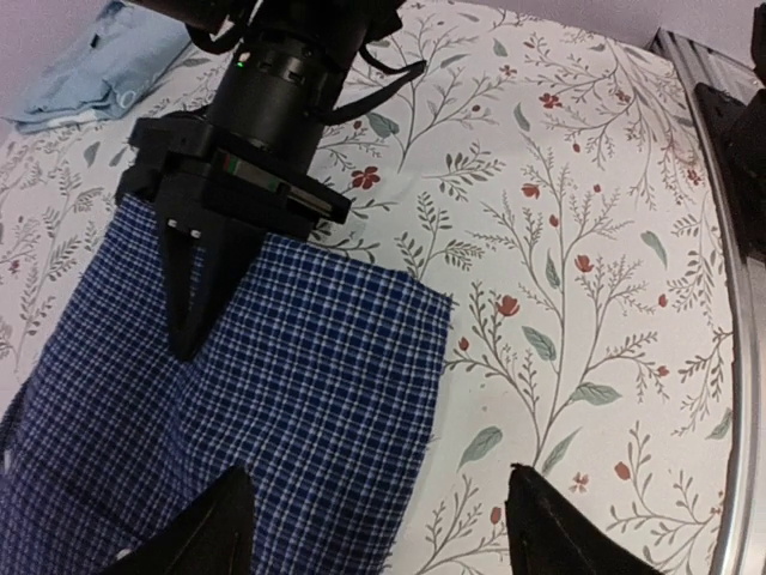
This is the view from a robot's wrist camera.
- To bring the light-blue garment at (117, 59) to the checked cloth at (323, 340), is the motion to the right or to the left in the image?
- Right
- Looking at the light-blue garment at (117, 59), would the checked cloth at (323, 340) have to come closer to the camera or go farther from it to end up there?
- Farther
- With respect to the image's vertical axis, is the checked cloth at (323, 340) displaced down or up from the light-blue garment at (117, 59)?
- Down
